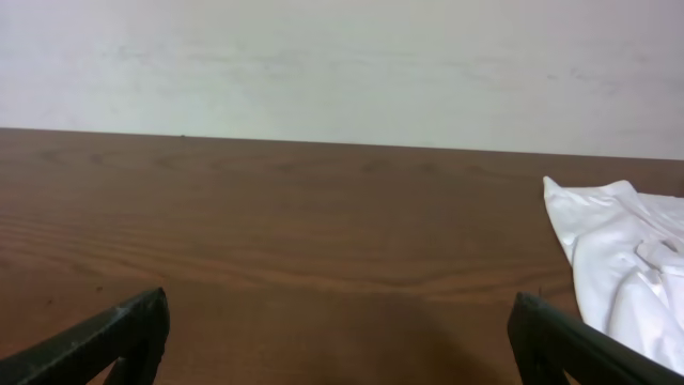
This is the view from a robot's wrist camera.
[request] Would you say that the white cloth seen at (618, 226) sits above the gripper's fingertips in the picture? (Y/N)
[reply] Y.
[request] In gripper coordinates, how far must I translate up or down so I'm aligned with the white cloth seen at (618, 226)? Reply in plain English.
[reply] You'd move 0.128 m down.
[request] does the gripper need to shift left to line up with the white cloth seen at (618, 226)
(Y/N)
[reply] N.
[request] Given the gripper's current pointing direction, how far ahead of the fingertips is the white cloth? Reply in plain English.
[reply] 0.271 m in the pointing direction.
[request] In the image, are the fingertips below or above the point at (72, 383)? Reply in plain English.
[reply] In the image, the fingertips are above the point at (72, 383).
